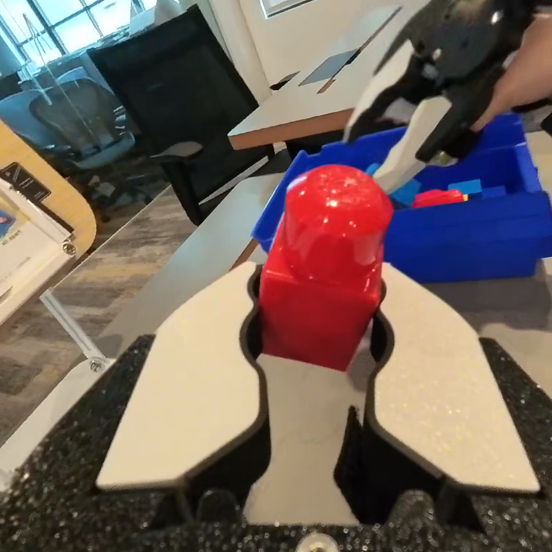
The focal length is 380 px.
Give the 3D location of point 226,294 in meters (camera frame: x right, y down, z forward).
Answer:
(-0.013, 0.006, 0.110)

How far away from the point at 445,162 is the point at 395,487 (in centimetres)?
28.4

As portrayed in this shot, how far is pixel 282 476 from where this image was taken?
0.301m

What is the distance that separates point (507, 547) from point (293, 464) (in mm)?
282

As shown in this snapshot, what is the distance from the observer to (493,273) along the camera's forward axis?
363 millimetres

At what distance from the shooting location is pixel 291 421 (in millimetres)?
339

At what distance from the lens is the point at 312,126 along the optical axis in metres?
0.722

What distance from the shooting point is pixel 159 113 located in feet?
4.507

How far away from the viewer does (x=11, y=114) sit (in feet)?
10.954

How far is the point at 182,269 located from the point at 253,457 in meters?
0.596

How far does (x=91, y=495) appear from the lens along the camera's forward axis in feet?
0.203

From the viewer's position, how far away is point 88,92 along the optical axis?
3.398 metres

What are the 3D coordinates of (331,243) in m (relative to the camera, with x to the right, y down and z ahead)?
(0.014, -0.008, 0.089)

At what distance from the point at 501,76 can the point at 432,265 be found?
190 millimetres

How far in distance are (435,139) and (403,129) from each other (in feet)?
0.839

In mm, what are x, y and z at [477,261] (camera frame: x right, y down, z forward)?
(203, -14, 358)

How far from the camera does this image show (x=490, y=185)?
48.4 centimetres
